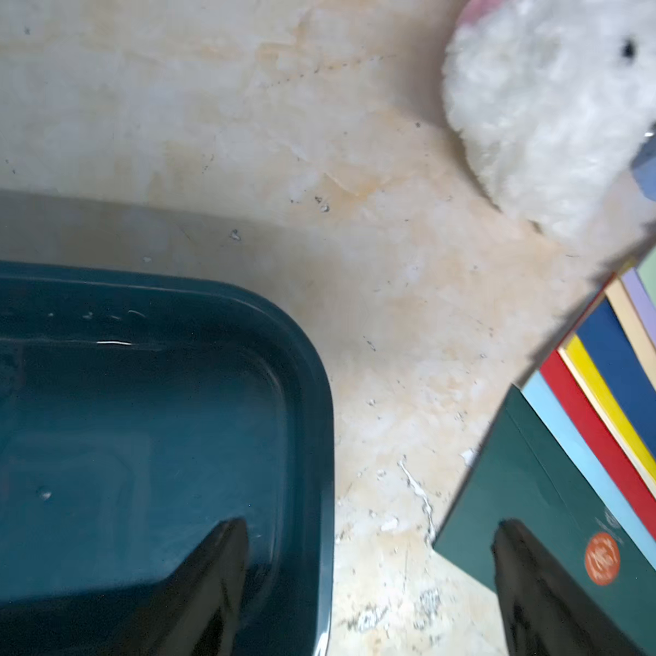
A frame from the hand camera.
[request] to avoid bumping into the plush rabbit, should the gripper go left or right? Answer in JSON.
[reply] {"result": "left"}
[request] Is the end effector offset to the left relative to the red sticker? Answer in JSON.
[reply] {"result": true}
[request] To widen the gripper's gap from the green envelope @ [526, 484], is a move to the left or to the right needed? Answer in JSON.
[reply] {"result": "left"}
